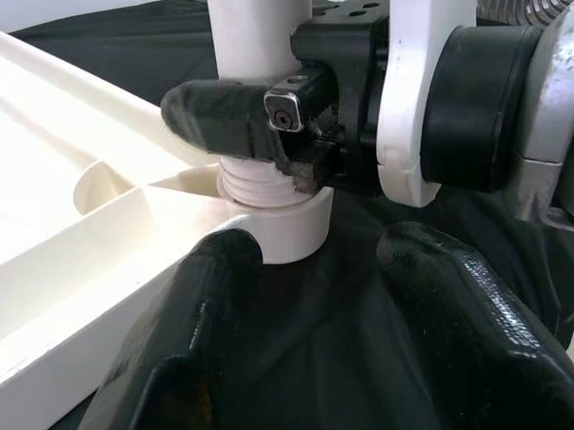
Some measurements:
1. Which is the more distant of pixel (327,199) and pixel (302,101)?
Pixel (327,199) is more distant.
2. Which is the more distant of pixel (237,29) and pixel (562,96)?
Pixel (237,29) is more distant.
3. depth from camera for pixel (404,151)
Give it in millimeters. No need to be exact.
The depth is 101 mm.
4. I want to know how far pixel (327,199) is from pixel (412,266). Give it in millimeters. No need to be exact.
~95 mm
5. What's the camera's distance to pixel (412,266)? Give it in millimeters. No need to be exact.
About 82 mm.
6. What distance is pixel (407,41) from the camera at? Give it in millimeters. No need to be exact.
I'd say 95 mm.
